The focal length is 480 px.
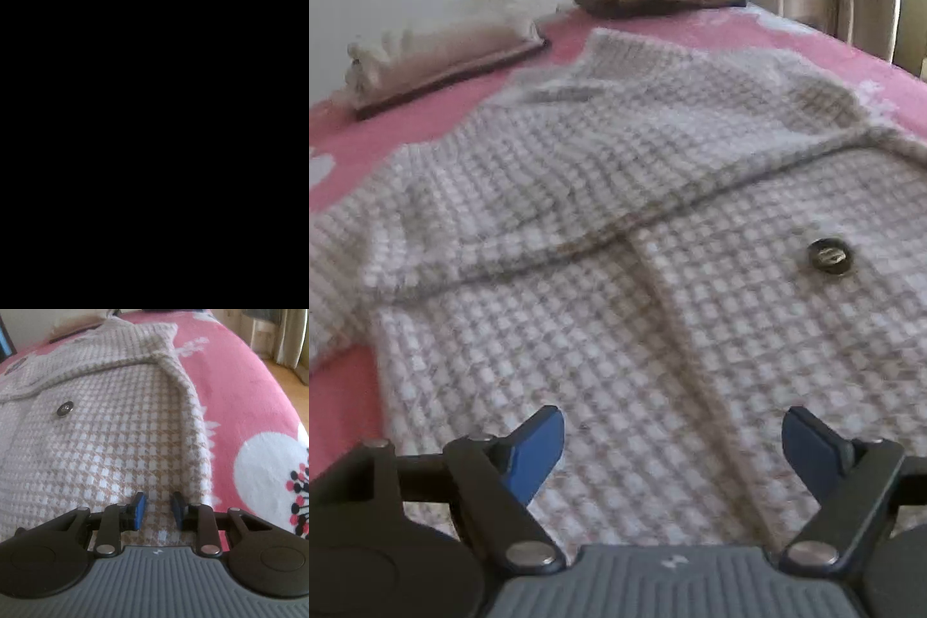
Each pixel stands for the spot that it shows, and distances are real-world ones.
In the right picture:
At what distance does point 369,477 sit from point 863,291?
238 mm

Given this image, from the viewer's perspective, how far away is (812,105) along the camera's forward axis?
14.07 inches

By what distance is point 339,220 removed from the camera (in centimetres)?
34.3

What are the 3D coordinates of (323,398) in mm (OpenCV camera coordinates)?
(-176, 53, 243)

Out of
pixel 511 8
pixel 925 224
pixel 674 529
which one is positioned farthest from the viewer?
pixel 511 8

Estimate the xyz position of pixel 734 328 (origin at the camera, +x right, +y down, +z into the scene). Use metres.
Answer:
(0.057, 0.010, 0.232)

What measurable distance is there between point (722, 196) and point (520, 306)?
143 millimetres

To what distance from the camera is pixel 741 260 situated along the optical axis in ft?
0.853

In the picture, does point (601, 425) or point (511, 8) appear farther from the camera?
point (511, 8)

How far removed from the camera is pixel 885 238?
25.8cm

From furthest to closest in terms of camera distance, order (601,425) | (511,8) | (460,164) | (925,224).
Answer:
1. (511,8)
2. (460,164)
3. (925,224)
4. (601,425)

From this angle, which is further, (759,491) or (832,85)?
(832,85)

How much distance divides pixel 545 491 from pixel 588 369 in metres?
0.065

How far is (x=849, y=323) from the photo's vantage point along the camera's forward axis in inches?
8.71

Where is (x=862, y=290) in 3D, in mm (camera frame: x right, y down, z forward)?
(130, -10, 232)

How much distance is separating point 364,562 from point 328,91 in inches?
65.02

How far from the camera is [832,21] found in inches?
53.56

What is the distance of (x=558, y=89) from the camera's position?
0.421 meters

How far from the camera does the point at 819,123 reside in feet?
1.128

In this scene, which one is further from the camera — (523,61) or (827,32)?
(827,32)

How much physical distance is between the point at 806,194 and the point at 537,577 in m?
0.294

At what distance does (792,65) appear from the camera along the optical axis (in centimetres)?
40.0

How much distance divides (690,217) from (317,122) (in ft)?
2.098
